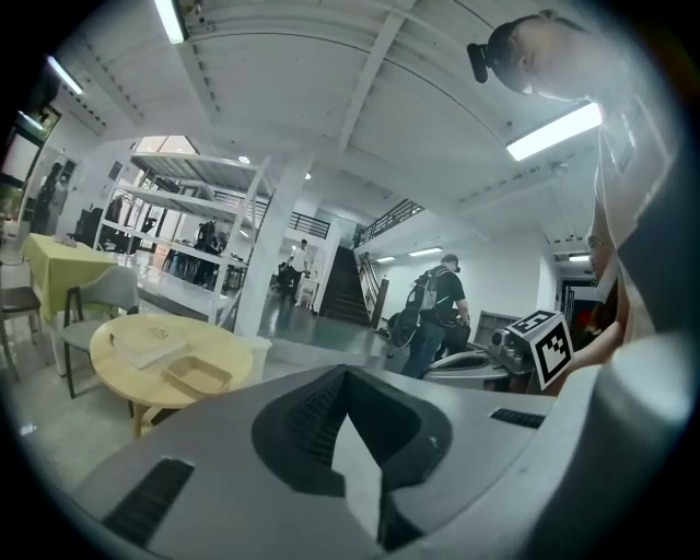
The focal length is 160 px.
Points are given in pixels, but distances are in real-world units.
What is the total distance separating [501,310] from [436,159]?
282.1 centimetres

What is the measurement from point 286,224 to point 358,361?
1.99m

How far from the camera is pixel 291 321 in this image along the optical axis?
276.7 cm

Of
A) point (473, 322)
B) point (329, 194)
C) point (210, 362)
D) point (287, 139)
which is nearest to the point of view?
point (210, 362)

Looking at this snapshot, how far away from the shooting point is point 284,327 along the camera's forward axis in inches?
91.03

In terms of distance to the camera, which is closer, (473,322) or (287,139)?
(287,139)

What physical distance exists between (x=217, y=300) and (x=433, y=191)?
10.273ft

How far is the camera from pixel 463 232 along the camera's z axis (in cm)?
323.6

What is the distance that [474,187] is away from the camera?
1.93 meters

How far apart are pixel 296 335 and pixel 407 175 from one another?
9.301ft

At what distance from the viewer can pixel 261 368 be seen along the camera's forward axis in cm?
133.4

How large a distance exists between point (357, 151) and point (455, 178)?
145.1 centimetres

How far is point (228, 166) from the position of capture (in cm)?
116.4

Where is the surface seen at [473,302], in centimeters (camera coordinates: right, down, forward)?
(261.0, 48.8, 308.6)

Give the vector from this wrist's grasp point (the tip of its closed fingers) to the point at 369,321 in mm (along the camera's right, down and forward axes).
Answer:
(467, 1099, 4400)

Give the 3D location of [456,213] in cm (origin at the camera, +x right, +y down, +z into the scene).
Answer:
(178.7, -113.3, 244.0)

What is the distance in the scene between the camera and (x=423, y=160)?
1.82 metres

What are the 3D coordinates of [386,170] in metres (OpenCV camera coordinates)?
(0.492, -1.571, 2.077)

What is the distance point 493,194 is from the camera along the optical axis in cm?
176.1

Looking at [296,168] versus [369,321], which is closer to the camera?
[296,168]

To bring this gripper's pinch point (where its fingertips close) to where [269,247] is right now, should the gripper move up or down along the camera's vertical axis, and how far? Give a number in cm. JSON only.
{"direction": "up", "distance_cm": 40.3}

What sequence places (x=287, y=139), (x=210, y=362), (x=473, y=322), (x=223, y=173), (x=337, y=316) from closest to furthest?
(x=210, y=362) → (x=223, y=173) → (x=287, y=139) → (x=473, y=322) → (x=337, y=316)

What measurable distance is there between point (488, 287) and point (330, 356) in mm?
3285

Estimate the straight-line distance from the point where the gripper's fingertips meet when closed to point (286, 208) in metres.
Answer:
1.98

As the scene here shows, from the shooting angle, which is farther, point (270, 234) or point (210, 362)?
point (270, 234)

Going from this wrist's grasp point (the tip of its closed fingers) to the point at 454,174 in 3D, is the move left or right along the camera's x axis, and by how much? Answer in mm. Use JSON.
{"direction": "right", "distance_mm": 1420}

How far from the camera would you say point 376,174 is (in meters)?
2.04
